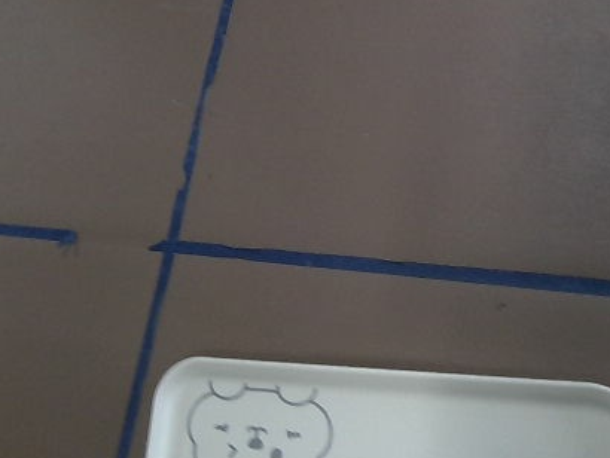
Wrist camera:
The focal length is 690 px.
Query: Which one is more distant from the lens: the point at column 473, row 382 or the point at column 368, row 2?
Result: The point at column 368, row 2
Query: depth of the point at column 42, row 194
Result: 22.7 inches
Query: how much farther is the point at column 92, row 342 compared to the point at column 597, row 417
Result: 5.3 inches
Query: camera to the point at column 60, row 277 distance pls
Result: 21.4 inches
Query: The point at column 453, row 363 from the point at column 473, row 382, distance?
Result: 0.7 inches
Query: Find the depth of the point at column 453, row 363.
Result: 16.4 inches
Query: Estimate how far the point at column 92, row 342 lies from the point at column 42, row 194 in the physical scene.
Result: 5.6 inches
